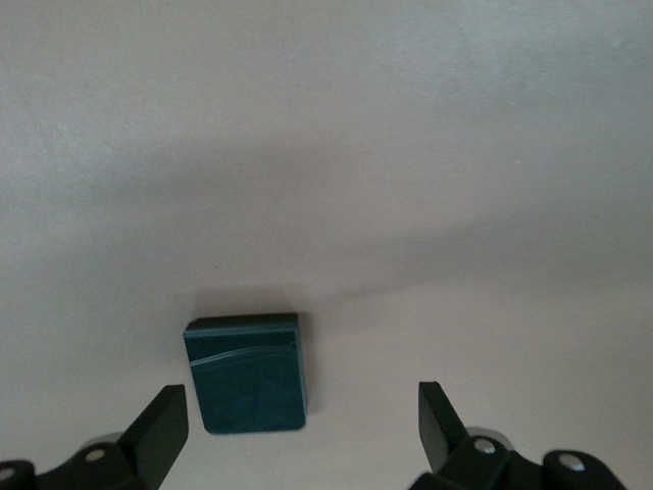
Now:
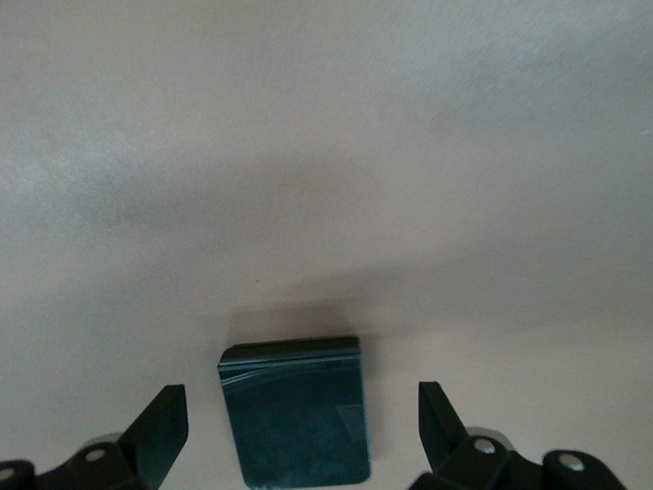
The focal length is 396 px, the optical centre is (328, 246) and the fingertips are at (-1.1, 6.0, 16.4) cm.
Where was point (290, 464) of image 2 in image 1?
[240, 414]
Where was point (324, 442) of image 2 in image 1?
[268, 396]
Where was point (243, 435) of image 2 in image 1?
[203, 390]
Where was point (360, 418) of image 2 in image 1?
[296, 377]
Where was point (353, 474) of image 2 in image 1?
[291, 422]
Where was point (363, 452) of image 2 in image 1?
[299, 405]
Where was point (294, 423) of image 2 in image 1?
[244, 381]
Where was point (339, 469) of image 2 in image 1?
[279, 418]
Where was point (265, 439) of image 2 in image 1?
[221, 394]
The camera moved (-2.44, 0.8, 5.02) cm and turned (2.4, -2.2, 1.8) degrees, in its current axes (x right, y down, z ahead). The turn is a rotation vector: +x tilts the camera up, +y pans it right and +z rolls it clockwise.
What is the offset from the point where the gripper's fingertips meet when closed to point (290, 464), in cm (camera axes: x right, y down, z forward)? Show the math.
Match in image 1: (240, 414)
Lens distortion: small
Corrected for the turn = (240, 414) rotated by (-2.4, 2.2, -1.8) degrees = (260, 435)
Shift in x = 260 - 290 = -30 px
Pixels from centre = 260 - 328 = -68 px
Depth = (focal length * move right - pixels from centre * move ahead) / shift = (396 * (-2.44) - (-68) * 5.02) / (-30) = (-966.24 - (-341.36)) / (-30) = -624.88 / (-30) = 20.8 cm
Right of the camera = (x - centre x) * depth / focal length = (290 - 328) * 20.8 / 396 = -2.0 cm
Down from the camera = (y - centre y) * depth / focal length = (464 - 246) * 20.8 / 396 = 11.5 cm
From the fingertips = (right, down, depth) - fingertips = (-2.0, 11.5, 20.8) - (-1.1, 6.0, 16.4) = (-0.9, 5.5, 4.4) cm
Between the fingers? no
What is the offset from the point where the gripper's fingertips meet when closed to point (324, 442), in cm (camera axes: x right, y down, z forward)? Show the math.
Match in image 1: (268, 396)
Lens distortion: small
Corrected for the turn = (268, 396) rotated by (-2.4, 2.2, -1.8) degrees = (288, 416)
Shift in x = 288 - 324 = -36 px
Pixels from centre = 288 - 328 = -40 px
Depth = (focal length * move right - pixels from centre * move ahead) / shift = (396 * (-2.44) - (-40) * 5.02) / (-36) = (-966.24 - (-200.8)) / (-36) = -765.44 / (-36) = 21.3 cm
Right of the camera = (x - centre x) * depth / focal length = (324 - 328) * 21.3 / 396 = -0.2 cm
Down from the camera = (y - centre y) * depth / focal length = (442 - 246) * 21.3 / 396 = 10.5 cm
From the fingertips = (right, down, depth) - fingertips = (-0.2, 10.5, 21.3) - (-1.1, 6.0, 16.4) = (0.9, 4.5, 4.9) cm
Between the fingers? no
